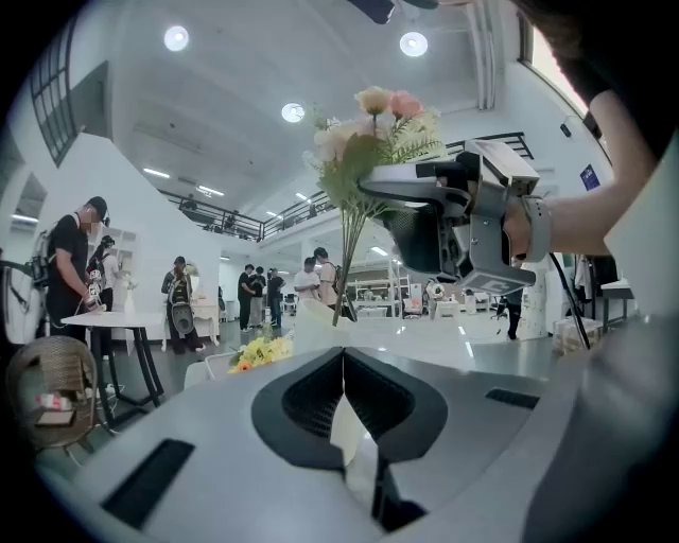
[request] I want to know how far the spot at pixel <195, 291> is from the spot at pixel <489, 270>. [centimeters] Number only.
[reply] 347.2
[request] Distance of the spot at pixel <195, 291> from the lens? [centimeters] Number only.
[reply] 228.5
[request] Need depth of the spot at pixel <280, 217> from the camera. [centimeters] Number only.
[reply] 484.1
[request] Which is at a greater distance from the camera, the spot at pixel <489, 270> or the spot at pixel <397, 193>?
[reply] spot at pixel <397, 193>
